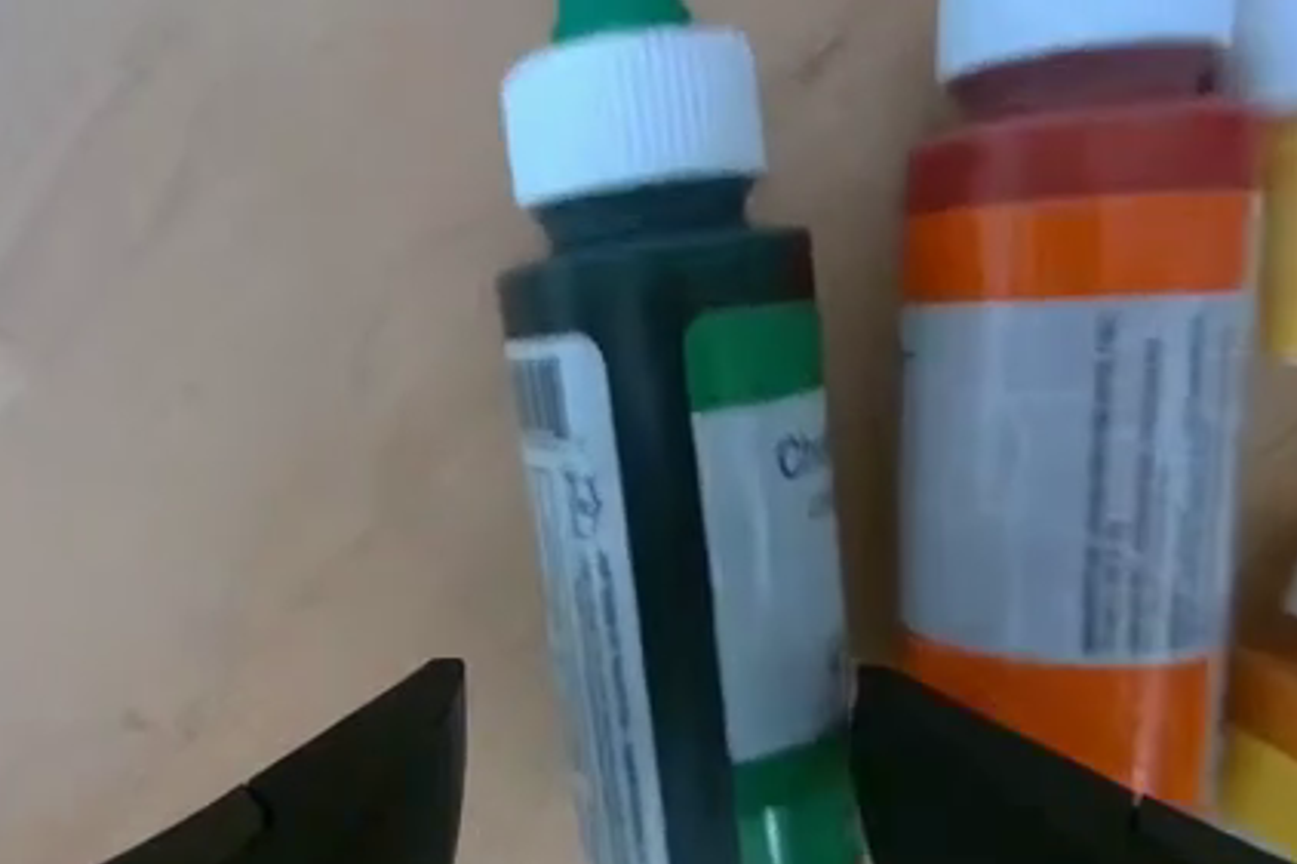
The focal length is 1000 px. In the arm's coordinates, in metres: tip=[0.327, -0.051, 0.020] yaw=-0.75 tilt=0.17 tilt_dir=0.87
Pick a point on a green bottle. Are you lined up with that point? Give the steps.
Green bottle: pixel (693, 524)
Going straight down, the gripper lands at: (654, 706)
Gap right in the picture ≈ 0.003 m
Gap up in the picture ≈ 0.022 m
Picture right, in the arm's axes = (cos(yaw), sin(yaw)) = (cos(-0.75), sin(-0.75)) = (0.732, -0.682)
Picture up, in the arm's axes = (-sin(yaw), cos(yaw)) = (0.682, 0.732)
Move = gap right × picture right + gap up × picture up = 0.003 × (0.732, -0.682) + 0.022 × (0.682, 0.732) = (0.017, 0.014) m
Goal = tip + move = (0.327, -0.051) + (0.017, 0.014) = (0.344, -0.037) m
Length of the move = √(0.017² + 0.014²) = 0.022 m
Lined up (within 0.02 m)? 0.022 ≥ 0.02, so no
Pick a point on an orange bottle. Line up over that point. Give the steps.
Orange bottle: pixel (1077, 404)
Going straight down, the gripper lands at: (654, 706)
Gap right in the picture ≈ 0.041 m
Gap up in the picture ≈ 0.034 m
Picture right, in the arm's axes = (cos(yaw), sin(yaw)) = (cos(-0.75), sin(-0.75)) = (0.732, -0.682)
Picture up, in the arm's axes = (-sin(yaw), cos(yaw)) = (0.682, 0.732)
Move = gap right × picture right + gap up × picture up = 0.041 × (0.732, -0.682) + 0.034 × (0.682, 0.732) = (0.053, -0.003) m
Goal = tip + move = (0.327, -0.051) + (0.053, -0.003) = (0.380, -0.054) m
Length of the move = √(0.053² + (-0.003)²) = 0.053 m
Already lined up (within 0.02 m)? 0.053 ≥ 0.02, so no
